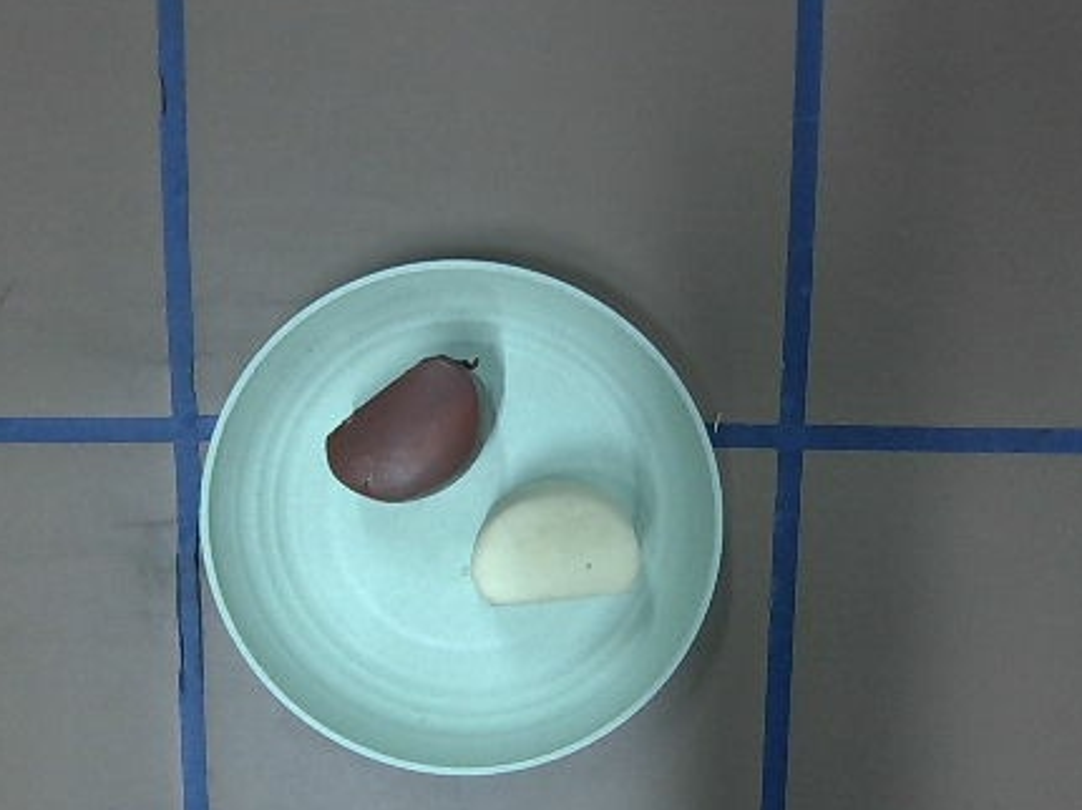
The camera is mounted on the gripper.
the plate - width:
0.199 metres
